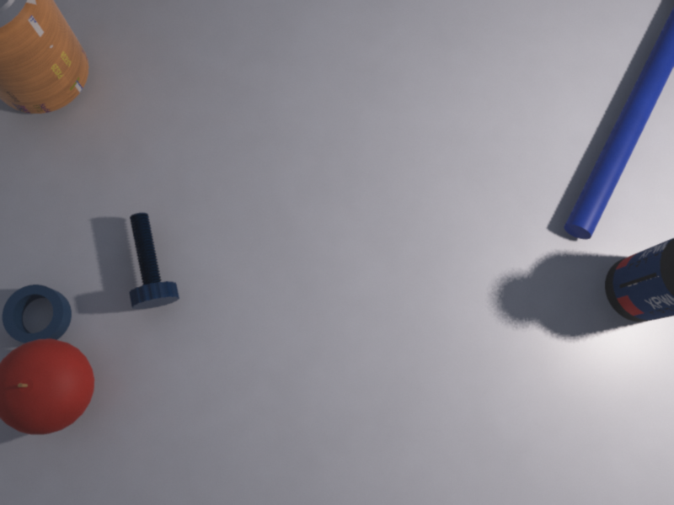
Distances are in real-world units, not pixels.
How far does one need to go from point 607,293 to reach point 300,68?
350 millimetres

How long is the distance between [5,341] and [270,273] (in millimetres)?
225

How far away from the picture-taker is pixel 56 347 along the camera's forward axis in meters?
0.47

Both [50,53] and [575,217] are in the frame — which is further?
[575,217]

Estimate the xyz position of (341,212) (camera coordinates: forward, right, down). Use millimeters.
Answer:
(556, 4, -36)

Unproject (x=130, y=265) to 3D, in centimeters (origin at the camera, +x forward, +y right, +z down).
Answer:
(53.2, -17.9, 1.1)

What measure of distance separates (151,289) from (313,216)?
15.4 centimetres

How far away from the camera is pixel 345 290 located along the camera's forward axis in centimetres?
54.0

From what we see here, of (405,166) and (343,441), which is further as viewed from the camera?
(405,166)

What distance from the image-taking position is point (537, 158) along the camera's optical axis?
22.84 inches

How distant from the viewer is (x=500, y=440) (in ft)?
1.71

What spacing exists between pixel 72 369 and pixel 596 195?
0.46m

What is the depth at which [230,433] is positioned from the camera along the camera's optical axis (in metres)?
0.51

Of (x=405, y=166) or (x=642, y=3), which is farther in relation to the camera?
(x=642, y=3)

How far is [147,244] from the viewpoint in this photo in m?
0.51

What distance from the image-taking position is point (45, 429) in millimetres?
454

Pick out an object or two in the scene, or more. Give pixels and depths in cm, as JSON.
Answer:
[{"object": "bolt", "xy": [149, 269], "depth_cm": 50.7}]

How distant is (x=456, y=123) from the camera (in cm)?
58.3
